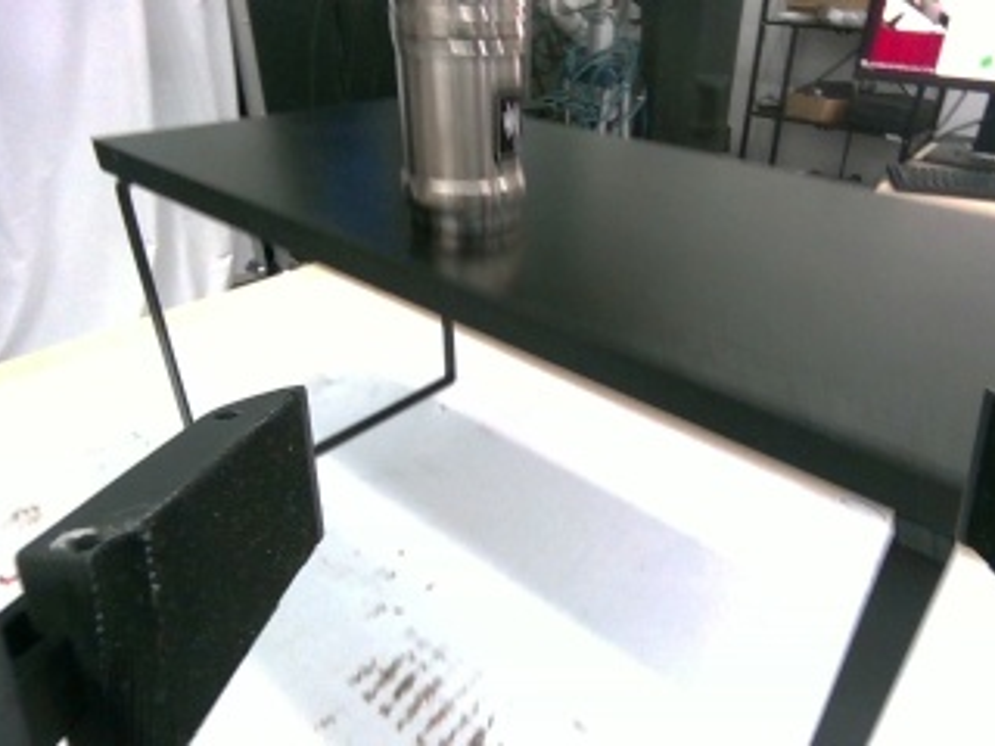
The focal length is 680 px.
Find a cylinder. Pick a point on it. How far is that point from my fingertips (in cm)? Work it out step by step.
Where the fingertips would meet: pixel (628, 411), depth ≈ 11.2 cm
Cylinder: pixel (458, 38), depth ≈ 19.5 cm
Ahead = object depth - fingertip depth = 19.5 - 11.2 = 8.3 cm
Right of the fingertips ≈ -4.2 cm
Down from the fingertips ≈ -10.3 cm
Distance = √(ahead² + right² + down²) = √(8.3² + (-4.2)² + (-10.3)²) = 13.9 cm
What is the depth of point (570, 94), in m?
2.27
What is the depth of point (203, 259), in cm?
173.9
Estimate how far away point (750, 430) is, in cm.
14.9
